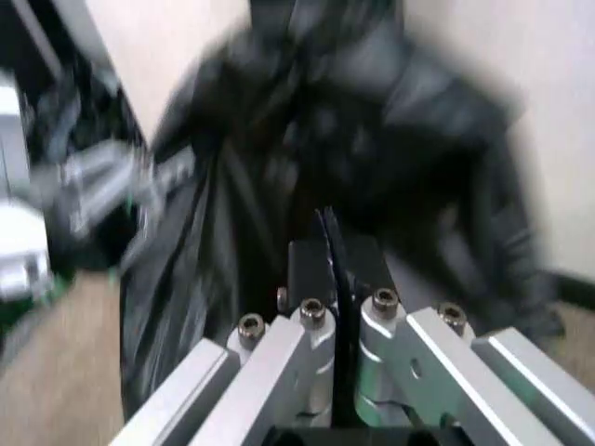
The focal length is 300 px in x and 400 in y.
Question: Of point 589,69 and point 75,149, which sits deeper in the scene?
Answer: point 75,149

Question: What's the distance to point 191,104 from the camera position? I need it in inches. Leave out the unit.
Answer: 8.8

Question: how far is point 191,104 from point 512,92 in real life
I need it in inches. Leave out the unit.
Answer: 15.1

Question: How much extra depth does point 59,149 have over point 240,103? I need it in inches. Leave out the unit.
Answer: 27.6

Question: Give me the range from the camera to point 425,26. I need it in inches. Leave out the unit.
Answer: 14.9

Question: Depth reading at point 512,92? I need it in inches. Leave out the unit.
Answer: 14.6

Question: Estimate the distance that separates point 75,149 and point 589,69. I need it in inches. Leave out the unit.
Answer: 45.7

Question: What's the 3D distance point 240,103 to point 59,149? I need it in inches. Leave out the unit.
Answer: 38.8

